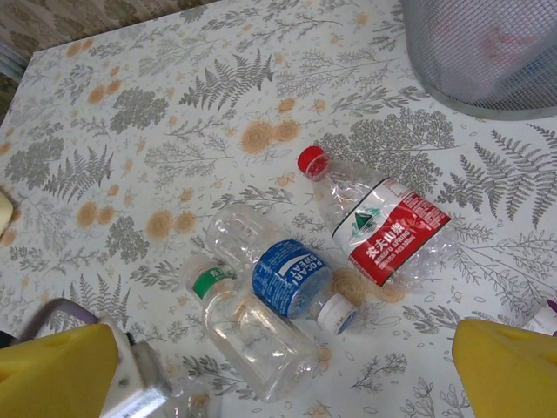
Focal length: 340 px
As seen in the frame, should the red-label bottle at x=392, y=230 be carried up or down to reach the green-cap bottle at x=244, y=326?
Down.
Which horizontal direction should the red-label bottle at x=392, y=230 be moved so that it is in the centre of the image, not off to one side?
Left.
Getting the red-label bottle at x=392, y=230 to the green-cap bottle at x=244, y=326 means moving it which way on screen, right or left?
Left.
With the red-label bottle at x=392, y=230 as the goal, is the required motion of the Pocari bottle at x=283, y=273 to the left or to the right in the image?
Right.
